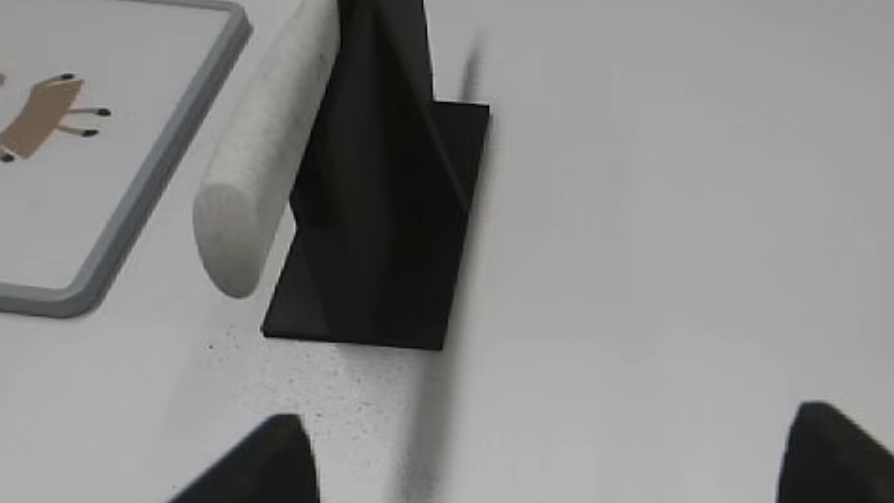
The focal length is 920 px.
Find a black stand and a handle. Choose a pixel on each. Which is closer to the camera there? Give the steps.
Black stand: at (383, 151), depth ~ 38.4 cm
Handle: at (270, 132), depth ~ 26.8 cm
Comparison: 26.8 < 38.4
Answer: handle
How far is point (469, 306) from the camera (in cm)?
41.4
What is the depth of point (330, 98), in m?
0.317
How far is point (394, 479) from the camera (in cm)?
36.0
